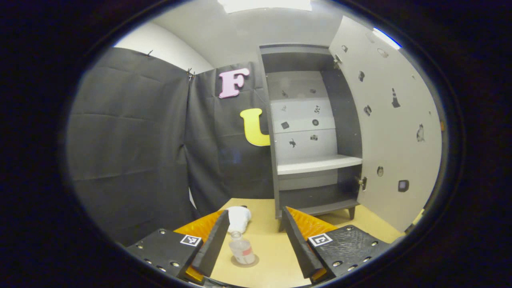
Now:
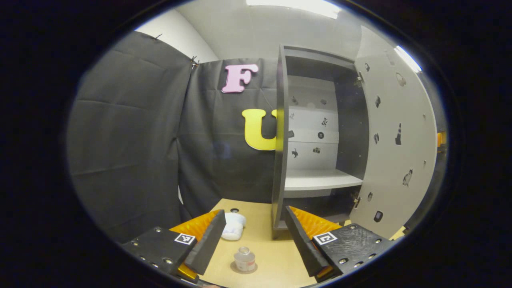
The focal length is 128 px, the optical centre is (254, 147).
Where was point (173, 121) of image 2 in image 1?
[178, 129]
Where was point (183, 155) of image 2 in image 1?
[191, 159]
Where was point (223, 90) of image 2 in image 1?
[220, 96]
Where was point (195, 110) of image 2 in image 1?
[197, 117]
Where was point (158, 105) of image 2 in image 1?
[163, 116]
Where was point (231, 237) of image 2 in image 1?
[236, 232]
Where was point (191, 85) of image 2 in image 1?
[190, 95]
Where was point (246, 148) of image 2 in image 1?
[248, 146]
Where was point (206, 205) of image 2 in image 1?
[216, 205]
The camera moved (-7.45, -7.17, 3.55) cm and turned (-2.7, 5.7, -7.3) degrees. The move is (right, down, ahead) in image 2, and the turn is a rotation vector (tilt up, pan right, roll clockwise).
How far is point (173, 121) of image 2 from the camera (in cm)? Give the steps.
Match in image 1: (178, 129)
Lens distortion: too large to triangulate
Depth by eye ≈ 83.0 cm
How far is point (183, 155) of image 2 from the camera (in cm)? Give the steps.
Match in image 1: (191, 159)
Lens distortion: too large to triangulate
Depth by eye ≈ 86.8 cm
